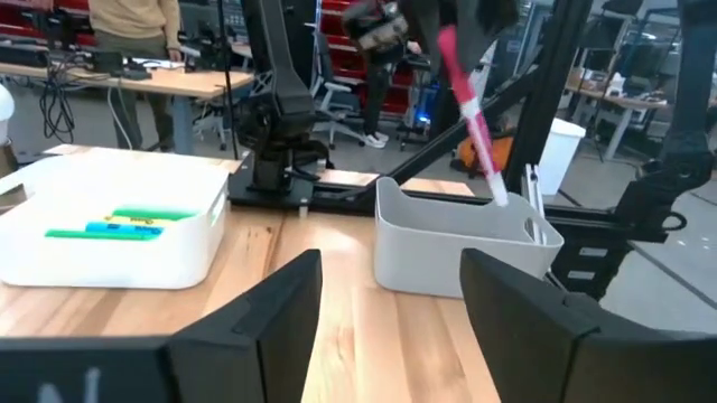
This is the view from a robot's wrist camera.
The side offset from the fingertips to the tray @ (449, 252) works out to 8 cm to the right.
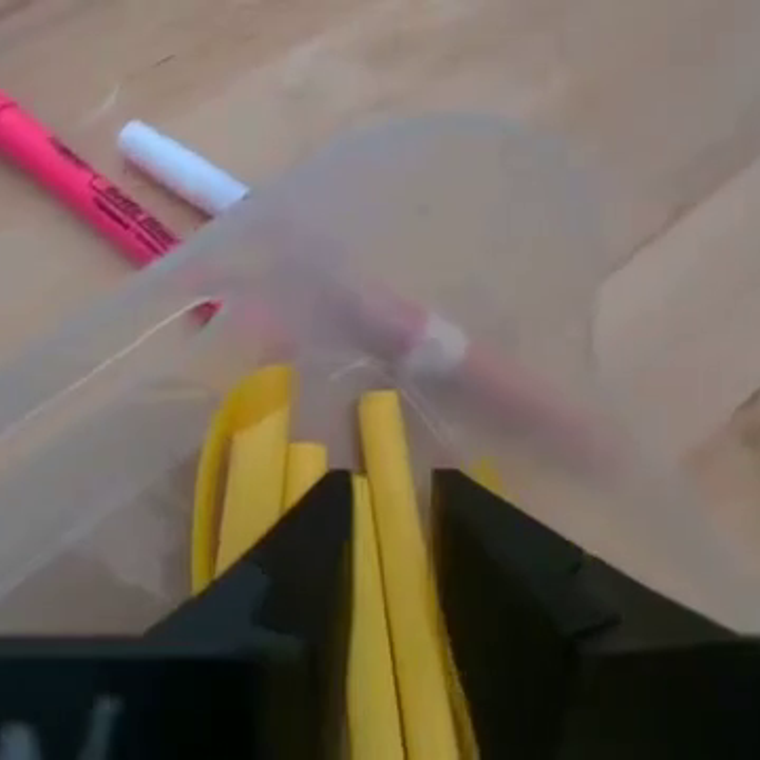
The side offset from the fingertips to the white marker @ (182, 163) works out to 4 cm to the left.
